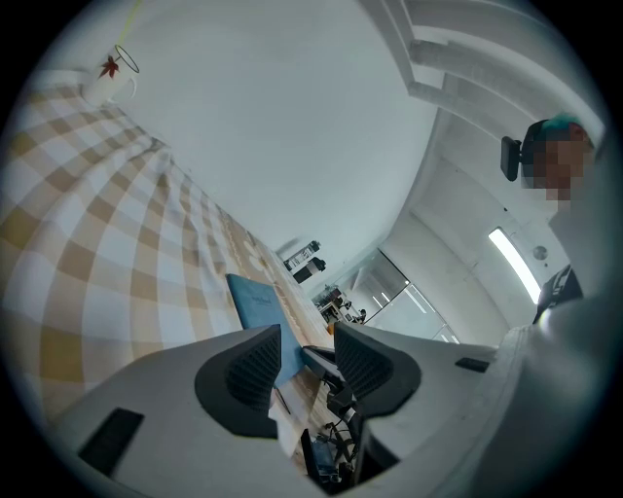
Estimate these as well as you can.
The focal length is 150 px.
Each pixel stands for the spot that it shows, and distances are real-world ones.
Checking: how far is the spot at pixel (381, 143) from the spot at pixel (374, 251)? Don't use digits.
two hundred thirty-nine centimetres
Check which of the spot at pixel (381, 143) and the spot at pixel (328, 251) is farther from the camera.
the spot at pixel (328, 251)
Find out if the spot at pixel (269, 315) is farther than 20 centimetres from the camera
yes
